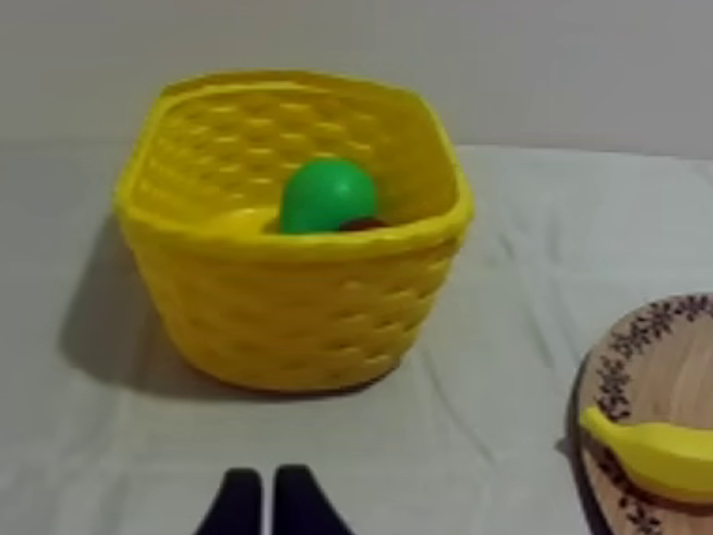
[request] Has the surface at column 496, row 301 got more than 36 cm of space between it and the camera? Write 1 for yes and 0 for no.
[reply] 1
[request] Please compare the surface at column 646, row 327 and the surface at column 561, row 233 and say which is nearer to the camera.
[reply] The surface at column 646, row 327, by the look of it.
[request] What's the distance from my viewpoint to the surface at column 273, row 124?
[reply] The depth is 52.6 cm.
